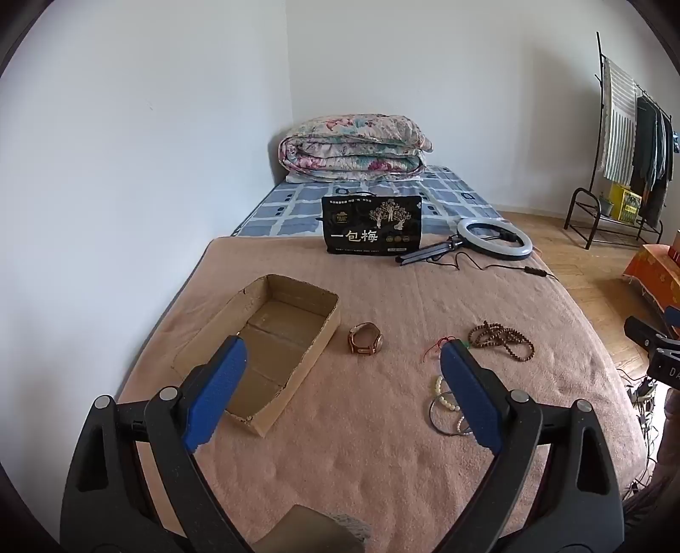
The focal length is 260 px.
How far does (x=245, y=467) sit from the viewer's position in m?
0.250

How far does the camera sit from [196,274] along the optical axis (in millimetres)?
596

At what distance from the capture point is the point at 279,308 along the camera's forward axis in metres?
0.495

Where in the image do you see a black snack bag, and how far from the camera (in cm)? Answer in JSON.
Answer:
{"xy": [372, 226], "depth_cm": 61.4}

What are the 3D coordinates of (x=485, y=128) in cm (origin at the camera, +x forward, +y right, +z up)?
(141.5, 98.7, 95.4)

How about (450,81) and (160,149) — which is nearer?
(160,149)

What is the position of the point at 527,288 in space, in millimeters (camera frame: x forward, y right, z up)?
(514, 445, -49)

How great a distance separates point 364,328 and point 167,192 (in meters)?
0.530

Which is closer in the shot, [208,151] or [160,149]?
[160,149]

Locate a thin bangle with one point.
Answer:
[444, 409]

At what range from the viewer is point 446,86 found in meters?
1.294

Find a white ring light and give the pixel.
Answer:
(495, 238)

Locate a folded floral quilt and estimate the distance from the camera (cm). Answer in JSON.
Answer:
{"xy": [353, 147], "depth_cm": 115.5}

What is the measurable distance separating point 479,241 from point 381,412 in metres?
0.535

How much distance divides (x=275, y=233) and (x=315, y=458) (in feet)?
2.155

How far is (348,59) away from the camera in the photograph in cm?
125.2

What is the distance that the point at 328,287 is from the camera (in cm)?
55.4

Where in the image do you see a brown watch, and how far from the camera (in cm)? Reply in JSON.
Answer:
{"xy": [366, 339], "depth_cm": 43.4}

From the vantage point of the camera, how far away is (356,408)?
329 mm

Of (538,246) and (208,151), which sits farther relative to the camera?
(538,246)

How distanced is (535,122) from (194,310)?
7.346 feet

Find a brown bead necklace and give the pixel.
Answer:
(504,340)

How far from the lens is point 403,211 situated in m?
0.591
